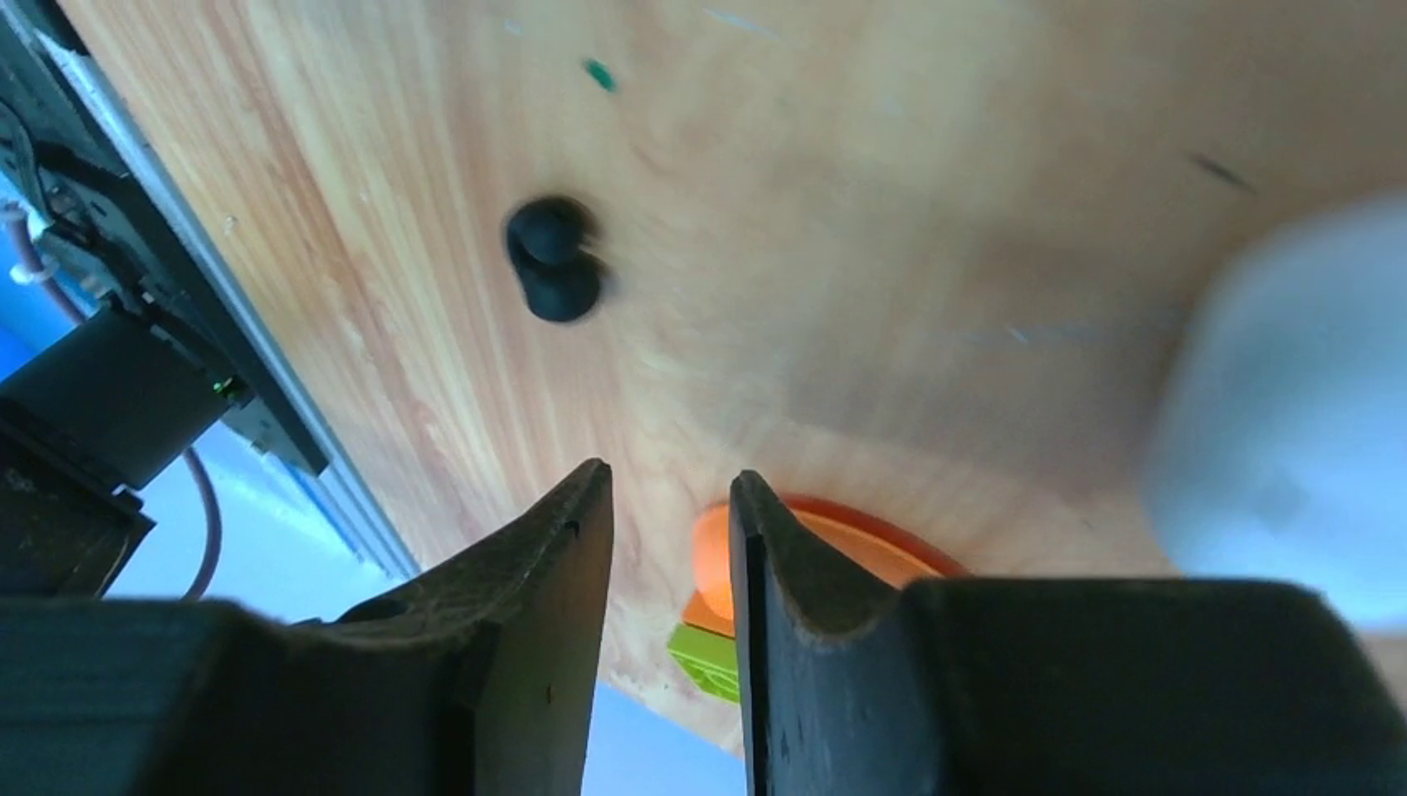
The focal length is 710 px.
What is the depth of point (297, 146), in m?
0.172
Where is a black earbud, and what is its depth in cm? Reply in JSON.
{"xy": [550, 228], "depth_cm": 14.2}
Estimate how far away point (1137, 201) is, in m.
0.091
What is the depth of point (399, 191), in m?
0.166
